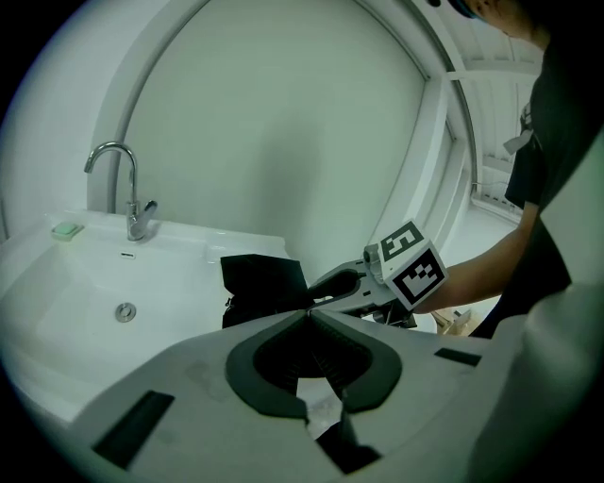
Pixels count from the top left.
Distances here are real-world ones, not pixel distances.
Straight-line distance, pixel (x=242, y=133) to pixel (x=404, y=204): 108.0 centimetres.
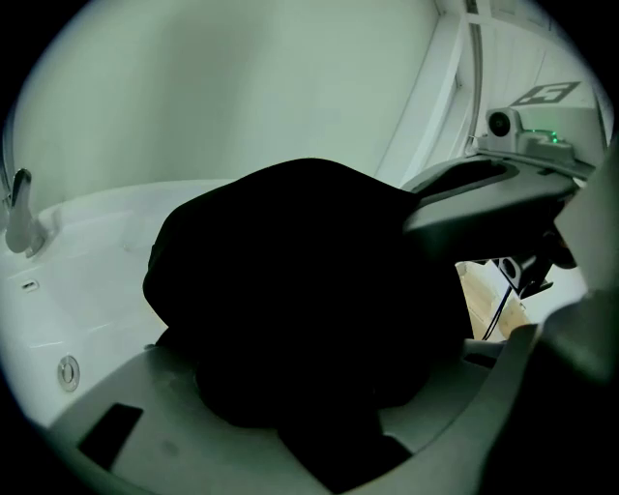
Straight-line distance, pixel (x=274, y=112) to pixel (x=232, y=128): 13.4 centimetres.
